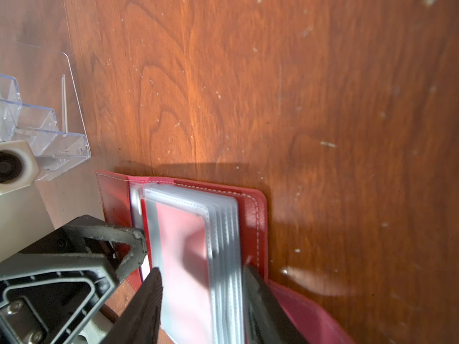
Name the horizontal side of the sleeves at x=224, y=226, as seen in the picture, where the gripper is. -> Left.
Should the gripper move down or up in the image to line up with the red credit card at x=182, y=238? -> Up.
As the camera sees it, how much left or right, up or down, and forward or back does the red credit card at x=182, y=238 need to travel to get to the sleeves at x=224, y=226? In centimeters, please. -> 2.0 centimetres to the right; 0.8 centimetres up; 0.8 centimetres back.
